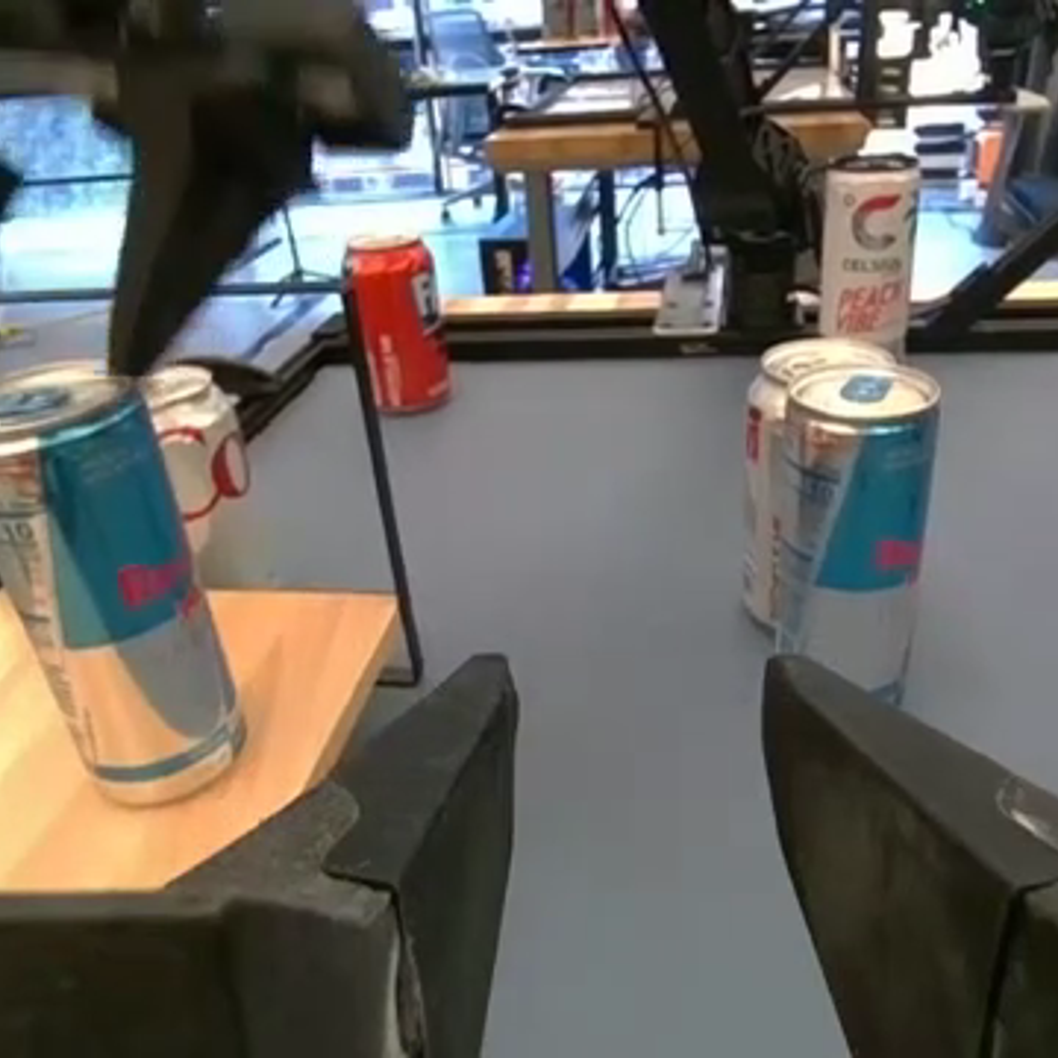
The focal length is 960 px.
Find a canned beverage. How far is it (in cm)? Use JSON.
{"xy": [54, 454], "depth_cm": 25.9}
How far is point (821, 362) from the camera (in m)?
0.387
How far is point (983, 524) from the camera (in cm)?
52.2
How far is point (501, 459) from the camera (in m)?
0.635
